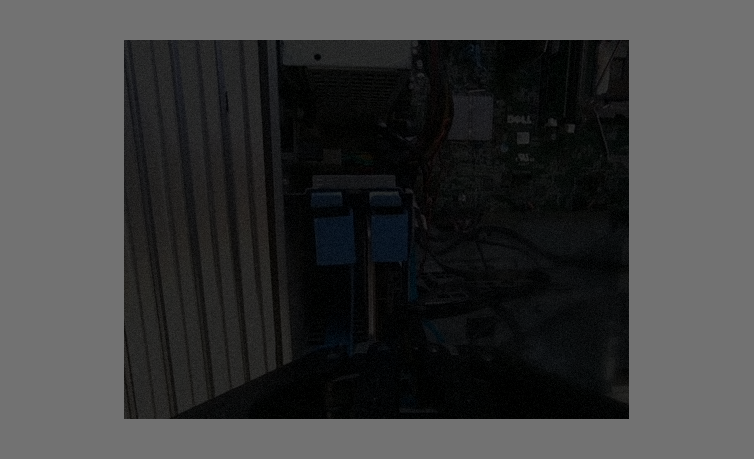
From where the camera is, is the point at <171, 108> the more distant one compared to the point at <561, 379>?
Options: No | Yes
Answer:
Yes
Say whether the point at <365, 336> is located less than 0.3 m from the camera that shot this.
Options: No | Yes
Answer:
Yes
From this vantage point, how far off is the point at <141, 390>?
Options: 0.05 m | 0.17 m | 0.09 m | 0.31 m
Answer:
0.31 m
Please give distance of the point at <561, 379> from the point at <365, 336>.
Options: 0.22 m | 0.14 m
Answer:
0.14 m
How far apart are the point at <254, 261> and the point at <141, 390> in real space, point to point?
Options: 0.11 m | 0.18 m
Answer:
0.18 m
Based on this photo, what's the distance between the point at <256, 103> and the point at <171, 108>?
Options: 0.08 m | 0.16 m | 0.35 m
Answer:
0.08 m
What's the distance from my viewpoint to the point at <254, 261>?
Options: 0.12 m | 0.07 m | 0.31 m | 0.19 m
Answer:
0.31 m
